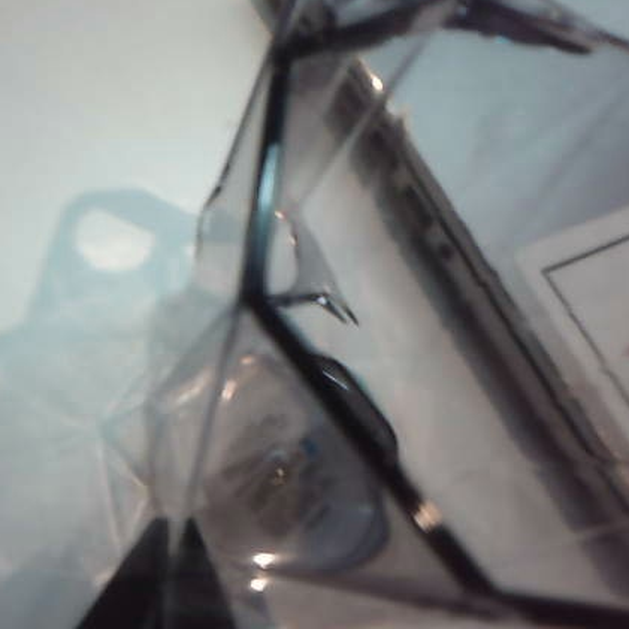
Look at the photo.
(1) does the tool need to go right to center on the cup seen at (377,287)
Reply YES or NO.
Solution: YES
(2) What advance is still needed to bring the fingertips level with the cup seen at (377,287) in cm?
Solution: 10.0
